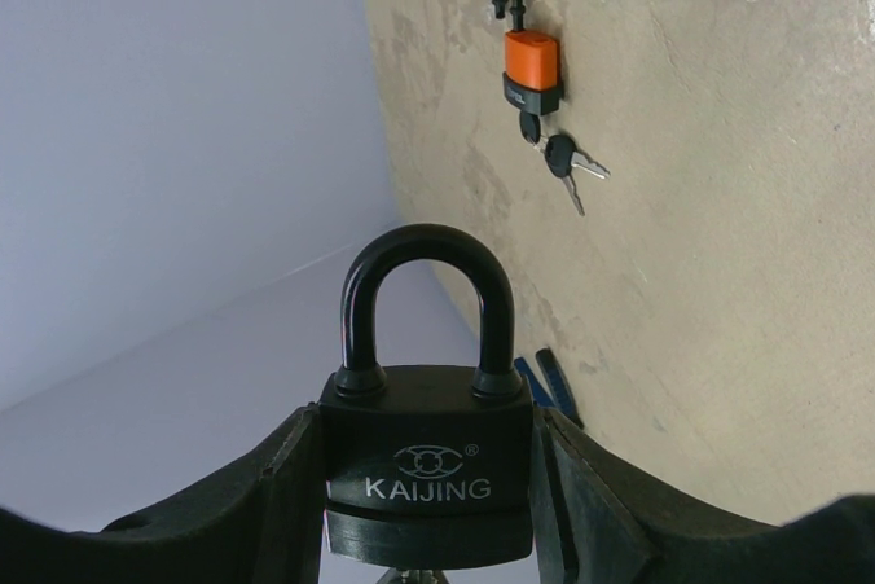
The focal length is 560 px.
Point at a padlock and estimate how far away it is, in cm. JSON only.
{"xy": [427, 424], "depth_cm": 13.3}
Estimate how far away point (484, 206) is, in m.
0.576
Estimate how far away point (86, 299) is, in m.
0.780
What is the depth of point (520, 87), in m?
0.359
